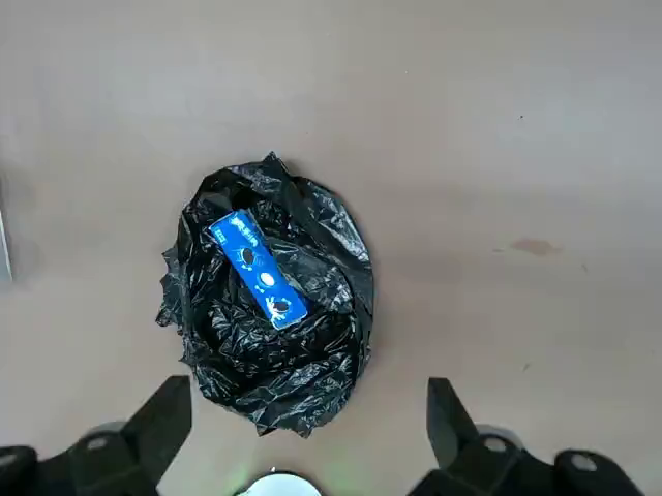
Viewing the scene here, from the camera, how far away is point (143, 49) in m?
0.534

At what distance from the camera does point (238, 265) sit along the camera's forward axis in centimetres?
55.1

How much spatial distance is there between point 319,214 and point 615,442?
0.662 m

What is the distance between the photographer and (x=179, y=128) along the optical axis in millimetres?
562

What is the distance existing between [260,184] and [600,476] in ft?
1.524

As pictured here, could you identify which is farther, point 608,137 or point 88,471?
point 608,137

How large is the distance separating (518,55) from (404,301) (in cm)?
38.0

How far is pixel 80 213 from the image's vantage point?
0.597 m

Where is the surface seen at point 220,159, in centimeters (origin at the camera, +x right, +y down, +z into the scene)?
(-16.0, -13.5, 57.3)

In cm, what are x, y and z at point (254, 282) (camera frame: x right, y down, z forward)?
(-10.8, 4.0, 55.6)

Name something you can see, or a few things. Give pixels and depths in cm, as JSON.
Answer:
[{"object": "black bag", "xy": [270, 321], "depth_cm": 57.4}]

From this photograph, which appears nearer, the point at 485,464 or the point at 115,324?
the point at 485,464

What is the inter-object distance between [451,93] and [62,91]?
1.759 ft

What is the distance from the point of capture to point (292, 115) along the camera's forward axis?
1.825ft

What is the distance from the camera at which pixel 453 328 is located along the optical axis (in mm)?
643

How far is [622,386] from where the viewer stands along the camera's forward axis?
2.197 feet

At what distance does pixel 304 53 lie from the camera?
1.754 ft
